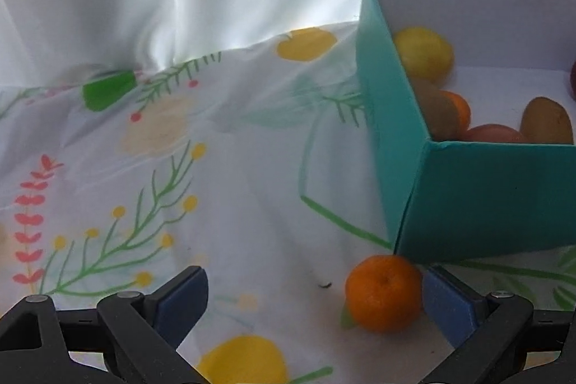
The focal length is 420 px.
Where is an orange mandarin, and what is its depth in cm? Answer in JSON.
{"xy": [383, 293], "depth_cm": 20.6}
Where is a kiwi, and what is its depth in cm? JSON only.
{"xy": [547, 121], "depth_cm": 27.8}
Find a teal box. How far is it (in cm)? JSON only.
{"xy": [536, 193], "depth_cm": 19.4}
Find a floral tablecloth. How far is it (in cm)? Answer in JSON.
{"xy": [87, 193], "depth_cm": 28.9}
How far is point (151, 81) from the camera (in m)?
0.37
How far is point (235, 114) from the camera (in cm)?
33.7
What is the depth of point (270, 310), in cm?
23.2
